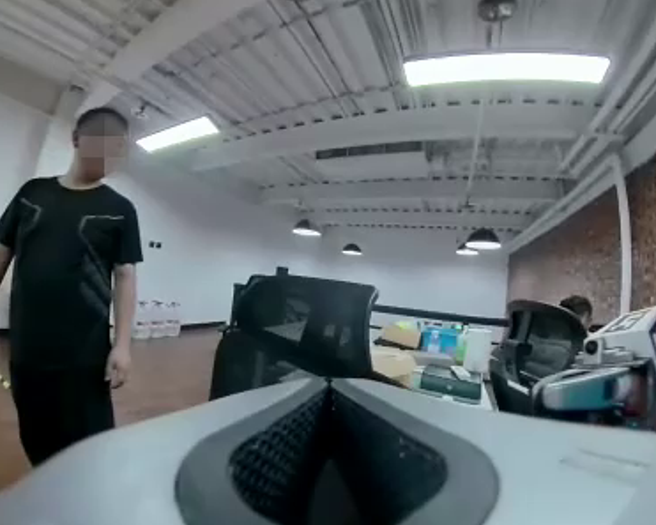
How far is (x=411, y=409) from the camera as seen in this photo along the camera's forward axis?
8.2cm

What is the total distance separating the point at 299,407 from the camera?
0.086 m

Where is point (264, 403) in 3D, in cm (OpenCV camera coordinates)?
(-2.1, 4.7, 8.2)

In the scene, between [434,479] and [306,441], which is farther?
[306,441]

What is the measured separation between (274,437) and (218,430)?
0.74 inches

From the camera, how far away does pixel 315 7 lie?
1740 millimetres

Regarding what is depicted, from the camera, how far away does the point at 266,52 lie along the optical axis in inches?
89.12

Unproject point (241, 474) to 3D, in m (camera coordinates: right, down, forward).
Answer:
(-0.023, 0.057, 0.060)

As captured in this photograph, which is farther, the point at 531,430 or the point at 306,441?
the point at 306,441

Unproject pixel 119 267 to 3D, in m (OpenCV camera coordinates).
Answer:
(-0.745, 0.025, 0.818)

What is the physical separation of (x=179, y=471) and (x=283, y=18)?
292.2 centimetres

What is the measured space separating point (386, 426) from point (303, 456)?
3.7 cm

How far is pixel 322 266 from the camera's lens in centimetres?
525.0

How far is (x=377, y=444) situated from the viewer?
78 mm

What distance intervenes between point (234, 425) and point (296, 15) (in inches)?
112.98

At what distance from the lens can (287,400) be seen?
87mm

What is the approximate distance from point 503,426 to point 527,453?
0.012 meters

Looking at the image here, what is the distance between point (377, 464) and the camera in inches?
3.02

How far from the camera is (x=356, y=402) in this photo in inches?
3.58

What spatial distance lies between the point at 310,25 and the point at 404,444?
2.909 m
